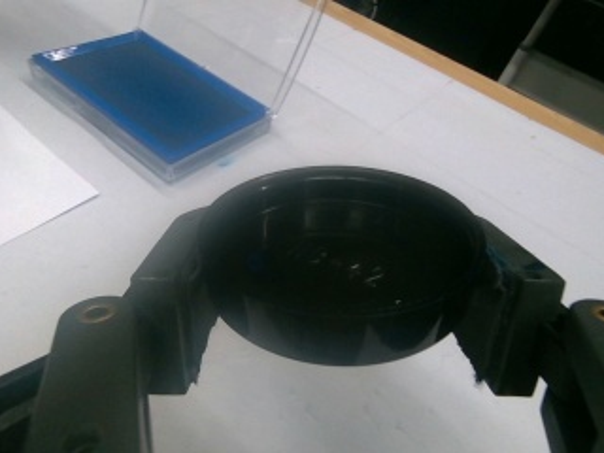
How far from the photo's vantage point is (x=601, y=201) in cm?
30.9

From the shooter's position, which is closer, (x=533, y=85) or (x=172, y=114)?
(x=172, y=114)

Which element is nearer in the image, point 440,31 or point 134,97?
point 134,97

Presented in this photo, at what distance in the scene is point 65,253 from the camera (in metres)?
0.184

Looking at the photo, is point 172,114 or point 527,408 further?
point 172,114

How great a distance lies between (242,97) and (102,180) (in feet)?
0.349

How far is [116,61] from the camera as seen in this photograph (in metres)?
0.274

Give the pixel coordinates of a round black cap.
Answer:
(338, 270)

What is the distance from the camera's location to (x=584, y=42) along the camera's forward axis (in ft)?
4.456

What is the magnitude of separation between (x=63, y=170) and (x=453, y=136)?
276 mm

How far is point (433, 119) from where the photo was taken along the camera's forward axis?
1.118 feet

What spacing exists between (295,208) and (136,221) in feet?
0.474

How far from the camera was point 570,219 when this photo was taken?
0.285 m

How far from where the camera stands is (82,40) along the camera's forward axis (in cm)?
31.1

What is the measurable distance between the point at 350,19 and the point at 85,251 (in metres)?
0.449

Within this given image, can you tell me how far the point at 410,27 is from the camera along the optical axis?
1687 mm

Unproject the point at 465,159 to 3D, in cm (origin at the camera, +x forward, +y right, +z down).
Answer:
(30.9, 12.2, -5.0)

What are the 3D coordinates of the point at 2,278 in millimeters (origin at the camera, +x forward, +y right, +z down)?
(170, -127, 22)
